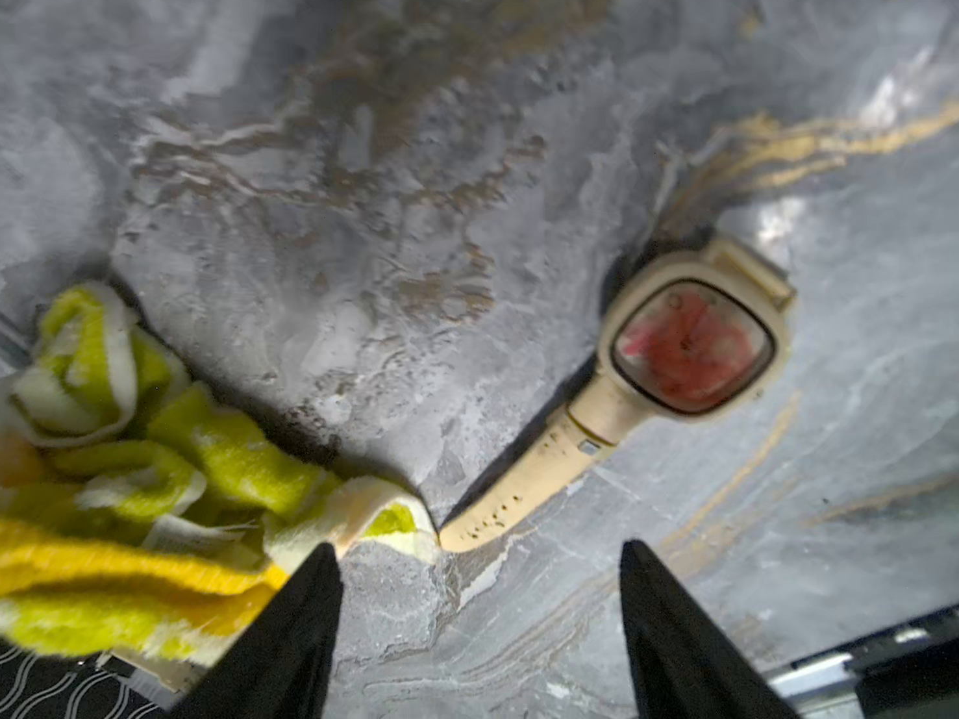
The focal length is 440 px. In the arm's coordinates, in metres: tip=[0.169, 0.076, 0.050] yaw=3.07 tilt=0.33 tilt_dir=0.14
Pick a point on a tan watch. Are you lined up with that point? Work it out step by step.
Tan watch: pixel (695, 330)
Where the gripper would land: (535, 417)
Gap right in the image ≈ 0.035 m
Gap up in the image ≈ 0.044 m
Image right, in the arm's axes = (cos(yaw), sin(yaw)) = (cos(3.07), sin(3.07)) = (-0.997, 0.072)
Image up, in the arm's axes = (-sin(yaw), cos(yaw)) = (-0.072, -0.997)
Move = gap right · image right + gap up · image up = 0.035 · (-0.997, 0.072) + 0.044 · (-0.072, -0.997) = (-0.038, -0.041) m
New position = tip + move = (0.169, 0.076) + (-0.038, -0.041) = (0.131, 0.035) m
Distance to move = √((-0.038)² + (-0.041)²) = 0.056 m
Lined up (within 0.02 m)? 0.056 ≥ 0.02, so no
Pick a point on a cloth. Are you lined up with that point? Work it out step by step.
Cloth: pixel (123, 522)
Where the gripper would land: (535, 417)
Gap right in the image ≈ -0.118 m
Gap up in the image ≈ -0.030 m
Image right, in the arm's axes = (cos(yaw), sin(yaw)) = (cos(3.07), sin(3.07)) = (-0.997, 0.072)
Image up, in the arm's axes = (-sin(yaw), cos(yaw)) = (-0.072, -0.997)
Move = gap right · image right + gap up · image up = -0.118 · (-0.997, 0.072) + (-0.030) · (-0.072, -0.997) = (0.120, 0.021) m
New position = tip + move = (0.169, 0.076) + (0.120, 0.021) = (0.289, 0.097) m
Distance to move = √(0.120² + 0.021²) = 0.122 m
Lined up (within 0.02 m)? 0.122 ≥ 0.02, so no
